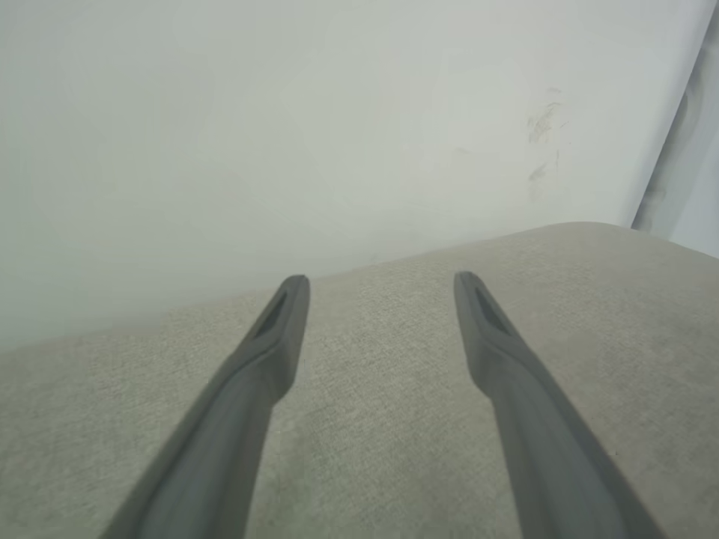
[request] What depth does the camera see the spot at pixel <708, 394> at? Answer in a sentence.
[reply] The camera is 186 millimeters from the spot at pixel <708, 394>.
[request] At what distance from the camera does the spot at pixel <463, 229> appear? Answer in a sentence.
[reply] It's about 621 millimeters away.
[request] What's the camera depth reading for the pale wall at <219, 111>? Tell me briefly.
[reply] 378 millimeters or so.
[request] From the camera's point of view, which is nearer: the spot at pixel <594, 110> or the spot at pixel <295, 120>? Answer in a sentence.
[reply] It's the spot at pixel <295, 120>.
